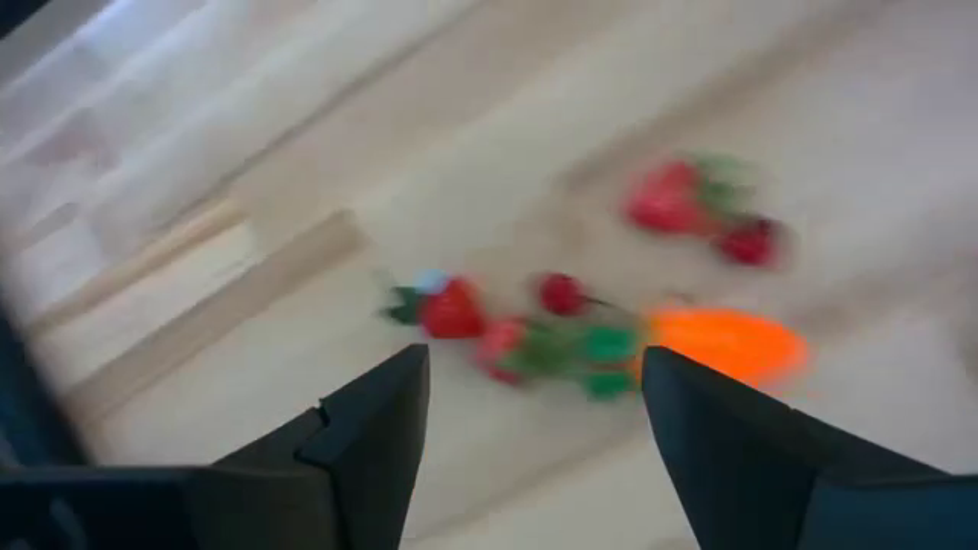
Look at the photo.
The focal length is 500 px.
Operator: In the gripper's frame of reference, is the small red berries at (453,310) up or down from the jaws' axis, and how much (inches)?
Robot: down 1.6
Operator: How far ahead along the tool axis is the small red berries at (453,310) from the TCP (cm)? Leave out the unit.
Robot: 12.3
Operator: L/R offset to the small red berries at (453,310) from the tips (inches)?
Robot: left 1.2
